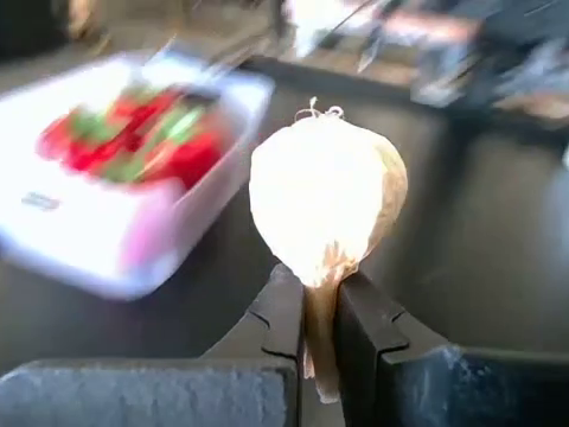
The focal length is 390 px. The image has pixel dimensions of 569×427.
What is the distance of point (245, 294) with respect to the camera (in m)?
0.24

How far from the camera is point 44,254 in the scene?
8.77 inches

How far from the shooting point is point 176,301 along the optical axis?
22.9 centimetres

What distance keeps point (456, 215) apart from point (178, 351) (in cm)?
26.9

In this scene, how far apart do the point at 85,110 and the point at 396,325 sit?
0.856 ft

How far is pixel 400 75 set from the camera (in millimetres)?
629

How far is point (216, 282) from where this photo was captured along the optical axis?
24.5 cm

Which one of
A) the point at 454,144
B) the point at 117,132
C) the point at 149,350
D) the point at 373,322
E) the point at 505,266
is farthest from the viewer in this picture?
the point at 454,144

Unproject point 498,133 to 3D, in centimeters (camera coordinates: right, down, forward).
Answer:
(29.0, -10.8, 52.1)

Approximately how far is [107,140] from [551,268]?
34.7 centimetres

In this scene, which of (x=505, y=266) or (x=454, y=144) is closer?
(x=505, y=266)

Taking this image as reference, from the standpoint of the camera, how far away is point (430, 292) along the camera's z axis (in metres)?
0.27

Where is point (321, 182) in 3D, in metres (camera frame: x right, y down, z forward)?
(0.008, -0.007, 0.084)

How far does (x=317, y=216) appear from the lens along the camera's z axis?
0.272 feet

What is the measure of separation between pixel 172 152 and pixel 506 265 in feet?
0.87

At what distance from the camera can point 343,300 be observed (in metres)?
0.08

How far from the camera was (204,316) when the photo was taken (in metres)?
0.22

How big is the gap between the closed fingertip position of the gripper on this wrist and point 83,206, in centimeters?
12.6

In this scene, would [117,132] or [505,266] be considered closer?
[117,132]

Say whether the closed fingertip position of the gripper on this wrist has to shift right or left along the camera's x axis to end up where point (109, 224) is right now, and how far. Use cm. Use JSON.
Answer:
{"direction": "left", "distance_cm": 9.4}

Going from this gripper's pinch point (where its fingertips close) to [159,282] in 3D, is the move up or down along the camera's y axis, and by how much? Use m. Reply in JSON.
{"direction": "down", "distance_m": 0.023}

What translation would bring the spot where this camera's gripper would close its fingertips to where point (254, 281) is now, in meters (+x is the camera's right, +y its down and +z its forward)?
(-0.028, 0.024, 0.140)

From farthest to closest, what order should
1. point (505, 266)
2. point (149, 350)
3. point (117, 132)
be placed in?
point (505, 266) > point (117, 132) > point (149, 350)

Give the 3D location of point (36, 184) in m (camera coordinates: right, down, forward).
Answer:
(-0.119, -0.014, 0.181)

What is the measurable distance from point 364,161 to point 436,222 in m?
0.28

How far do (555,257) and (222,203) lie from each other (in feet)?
0.91
